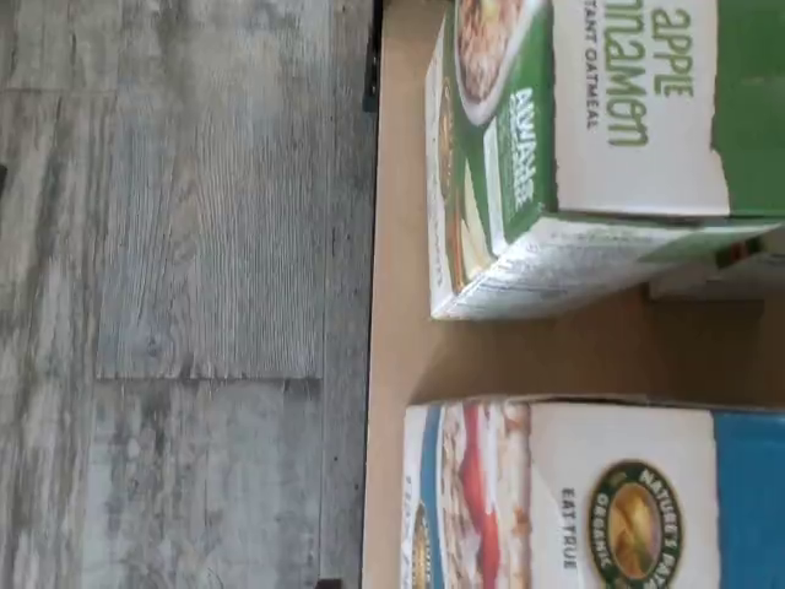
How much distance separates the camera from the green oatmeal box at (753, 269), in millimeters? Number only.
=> 300
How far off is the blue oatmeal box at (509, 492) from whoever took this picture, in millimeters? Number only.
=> 164
